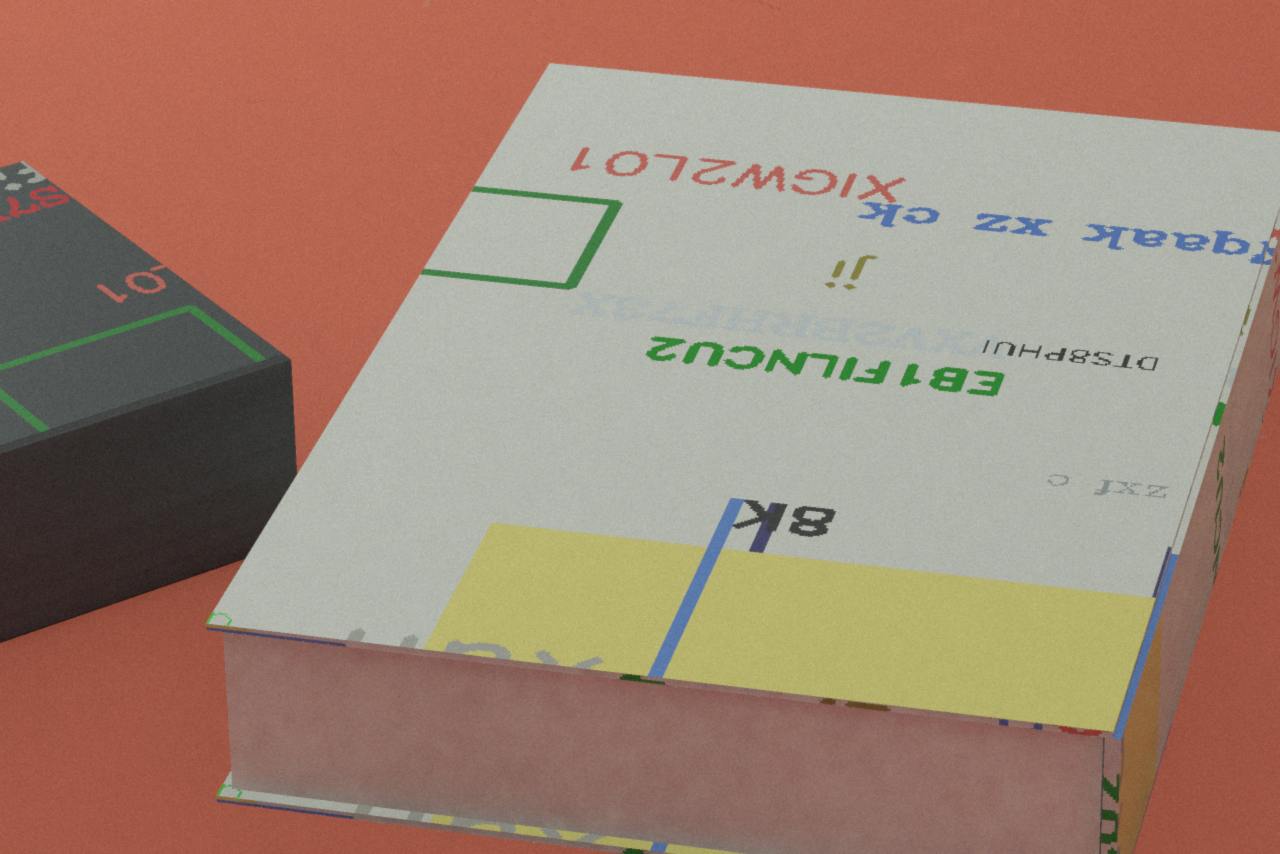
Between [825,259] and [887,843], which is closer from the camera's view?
[887,843]

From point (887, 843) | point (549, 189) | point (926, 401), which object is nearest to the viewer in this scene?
point (887, 843)

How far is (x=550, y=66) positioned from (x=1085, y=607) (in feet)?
0.584

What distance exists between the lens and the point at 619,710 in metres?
0.670

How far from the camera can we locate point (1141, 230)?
2.524 feet

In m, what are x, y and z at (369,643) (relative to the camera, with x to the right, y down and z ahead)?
(-0.034, 0.027, 0.672)

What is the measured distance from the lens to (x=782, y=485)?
706mm

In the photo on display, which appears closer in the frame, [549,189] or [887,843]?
[887,843]

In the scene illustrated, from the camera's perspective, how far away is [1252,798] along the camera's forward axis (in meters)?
0.687

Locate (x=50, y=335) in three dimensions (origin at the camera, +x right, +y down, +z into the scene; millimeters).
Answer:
(-82, -13, 738)

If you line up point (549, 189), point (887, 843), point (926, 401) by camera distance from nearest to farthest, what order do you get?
1. point (887, 843)
2. point (926, 401)
3. point (549, 189)

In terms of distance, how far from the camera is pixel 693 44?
2.923 feet

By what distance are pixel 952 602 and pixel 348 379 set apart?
0.142 meters

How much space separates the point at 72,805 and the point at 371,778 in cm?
3.9

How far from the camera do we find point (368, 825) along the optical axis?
0.684 m

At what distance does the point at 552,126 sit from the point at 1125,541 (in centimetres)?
14.7

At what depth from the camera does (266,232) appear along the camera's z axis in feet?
2.730

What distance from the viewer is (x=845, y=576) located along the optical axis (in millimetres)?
685

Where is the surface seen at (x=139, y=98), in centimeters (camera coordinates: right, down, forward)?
(-8.2, -5.4, 87.5)

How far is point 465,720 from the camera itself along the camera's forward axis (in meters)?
0.676

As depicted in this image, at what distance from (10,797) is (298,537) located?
5.0 cm

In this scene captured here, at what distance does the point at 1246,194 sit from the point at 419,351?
0.128 metres
